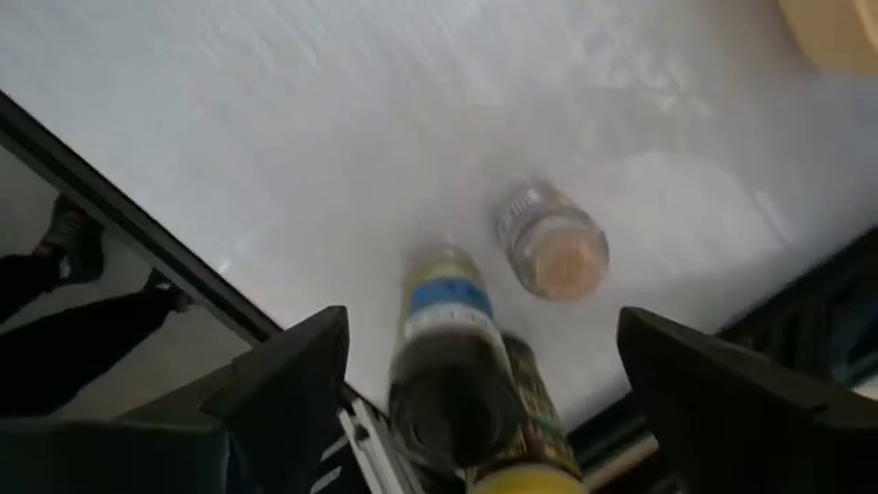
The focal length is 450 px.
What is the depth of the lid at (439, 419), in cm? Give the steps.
Real size ≈ 4.2 cm
Endpoints: (393, 422), (522, 414)
Size in pixels = √((522 − 393)² + (422 − 414)²) = 129 px
Depth = focal length × real size ÷ size in pixels = 450 × 4.2 ÷ 129 = 14.7 cm
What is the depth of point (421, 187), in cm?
22.1
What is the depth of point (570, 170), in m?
0.221
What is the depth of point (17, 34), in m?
0.189
